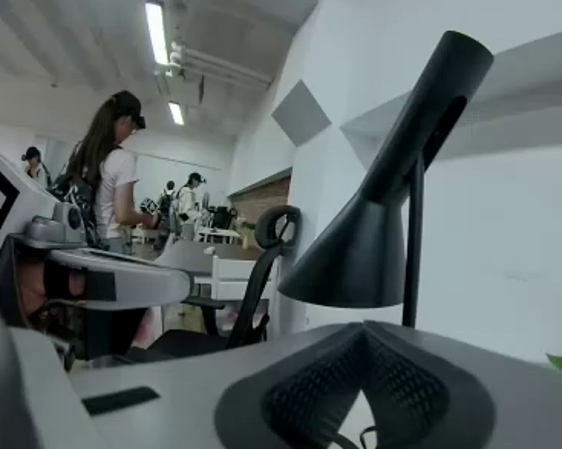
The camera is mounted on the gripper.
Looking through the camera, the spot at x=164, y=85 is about 141.8 inches away.
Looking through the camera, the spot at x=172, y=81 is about 136.7 inches away.
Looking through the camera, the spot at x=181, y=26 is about 96.0 inches away.
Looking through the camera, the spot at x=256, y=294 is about 27.5 inches away.
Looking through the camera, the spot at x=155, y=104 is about 186.4 inches away.
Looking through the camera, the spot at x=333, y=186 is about 31.5 inches away.
